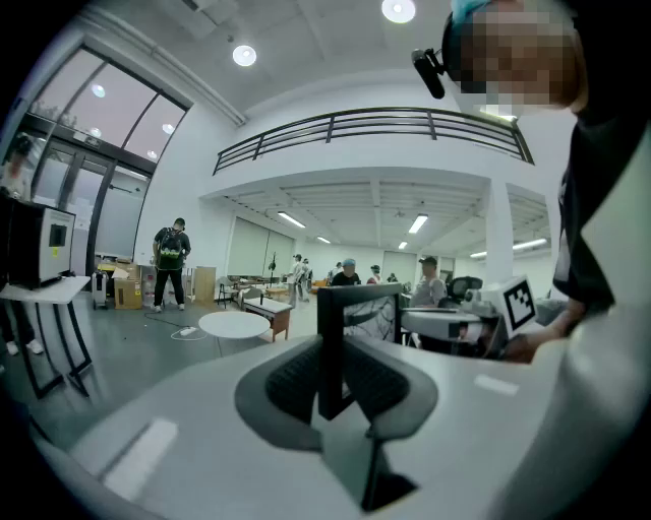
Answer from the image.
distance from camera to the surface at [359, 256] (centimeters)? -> 591.7 cm
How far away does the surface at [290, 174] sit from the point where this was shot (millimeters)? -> 1967 mm
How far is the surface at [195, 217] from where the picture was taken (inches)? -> 113.9 in
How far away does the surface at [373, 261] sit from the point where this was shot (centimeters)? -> 583.4 cm
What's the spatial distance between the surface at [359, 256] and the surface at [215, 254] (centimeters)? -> 484.5 cm
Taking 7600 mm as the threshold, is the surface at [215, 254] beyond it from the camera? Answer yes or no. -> no
